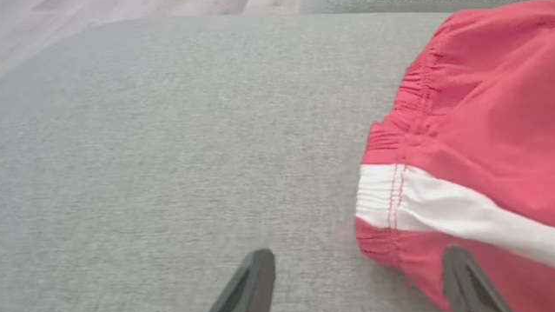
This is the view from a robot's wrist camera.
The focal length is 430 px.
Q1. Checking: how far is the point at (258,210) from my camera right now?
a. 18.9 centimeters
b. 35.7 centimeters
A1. a

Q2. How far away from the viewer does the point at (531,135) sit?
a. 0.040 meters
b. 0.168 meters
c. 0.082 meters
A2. b

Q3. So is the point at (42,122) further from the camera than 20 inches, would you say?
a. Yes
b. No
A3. b

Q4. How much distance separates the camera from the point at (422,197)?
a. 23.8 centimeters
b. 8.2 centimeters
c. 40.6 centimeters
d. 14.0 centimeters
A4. d

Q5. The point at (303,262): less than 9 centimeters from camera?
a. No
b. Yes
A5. a

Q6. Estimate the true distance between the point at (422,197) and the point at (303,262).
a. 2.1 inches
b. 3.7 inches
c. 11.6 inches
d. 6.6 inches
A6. a

